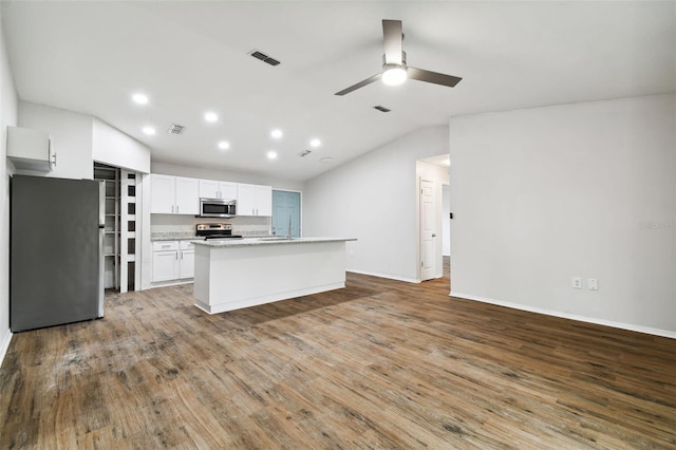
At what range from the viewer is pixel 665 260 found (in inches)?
131

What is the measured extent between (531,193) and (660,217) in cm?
125

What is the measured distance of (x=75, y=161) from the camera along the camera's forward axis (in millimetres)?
4113

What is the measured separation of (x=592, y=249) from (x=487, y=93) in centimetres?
230

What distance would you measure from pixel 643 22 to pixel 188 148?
6073mm

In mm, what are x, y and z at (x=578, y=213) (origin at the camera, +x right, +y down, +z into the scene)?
(2974, -137, 3818)

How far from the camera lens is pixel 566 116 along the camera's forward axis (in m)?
3.89

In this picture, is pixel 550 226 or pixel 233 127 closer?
pixel 550 226

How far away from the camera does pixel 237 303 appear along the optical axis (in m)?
4.21

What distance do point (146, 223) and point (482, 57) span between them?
18.5 feet

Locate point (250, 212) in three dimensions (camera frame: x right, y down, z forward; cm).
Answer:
(-204, -28, 721)

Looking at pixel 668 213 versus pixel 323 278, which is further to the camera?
pixel 323 278

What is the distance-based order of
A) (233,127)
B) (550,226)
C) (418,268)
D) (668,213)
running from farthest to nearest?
(418,268) → (233,127) → (550,226) → (668,213)

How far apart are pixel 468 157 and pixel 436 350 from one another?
3095 mm

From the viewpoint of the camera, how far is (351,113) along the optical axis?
195 inches

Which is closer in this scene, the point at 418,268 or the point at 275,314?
the point at 275,314

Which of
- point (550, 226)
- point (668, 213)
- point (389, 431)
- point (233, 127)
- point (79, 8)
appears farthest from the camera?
point (233, 127)

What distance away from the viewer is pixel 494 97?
3996mm

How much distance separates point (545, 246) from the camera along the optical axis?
4.05m

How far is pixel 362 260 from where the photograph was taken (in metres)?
7.12

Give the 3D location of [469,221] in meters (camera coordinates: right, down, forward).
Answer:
(2.02, -0.06, 4.73)

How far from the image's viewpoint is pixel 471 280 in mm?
4727

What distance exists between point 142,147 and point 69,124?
4.03ft
